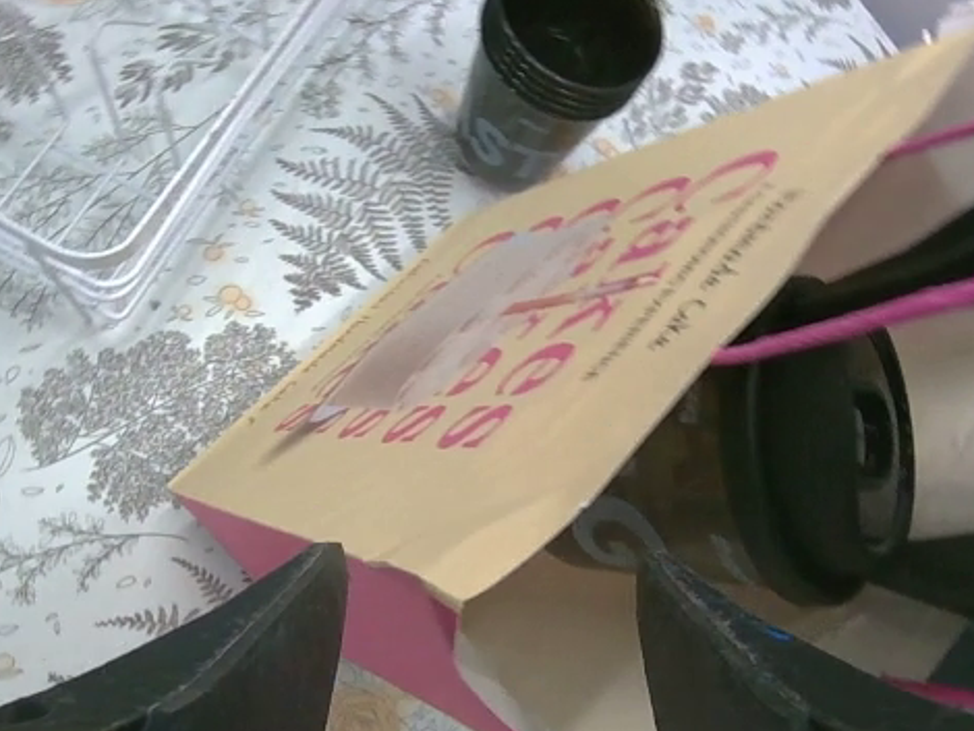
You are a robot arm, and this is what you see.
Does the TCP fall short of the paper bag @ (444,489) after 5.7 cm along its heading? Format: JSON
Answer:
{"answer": false}
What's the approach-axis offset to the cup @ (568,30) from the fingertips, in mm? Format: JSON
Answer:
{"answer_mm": 381}
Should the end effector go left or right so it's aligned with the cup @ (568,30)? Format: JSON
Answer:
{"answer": "right"}
